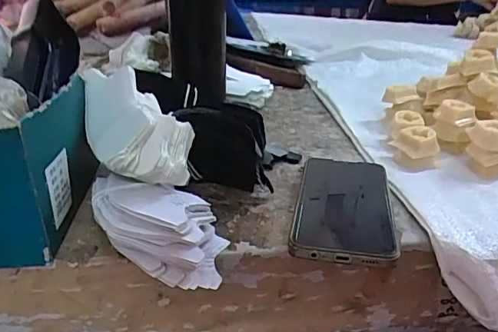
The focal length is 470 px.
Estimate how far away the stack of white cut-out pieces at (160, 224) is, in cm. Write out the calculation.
Endpoints: (92, 211), (229, 242)
Real size: about 9.9 cm
Size in pixels = sqrt((229 - 92)^2 + (242 - 211)^2) = 140 px
Depth = focal length * real size / size in pixels = 470 * 9.9 / 140 = 33.2 cm
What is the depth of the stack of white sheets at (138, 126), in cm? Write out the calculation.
Endpoints: (131, 67), (132, 178)
Real size: about 8.4 cm
Size in pixels = sqrt((132 - 131)^2 + (178 - 67)^2) = 111 px
Depth = focal length * real size / size in pixels = 470 * 8.4 / 111 = 35.6 cm
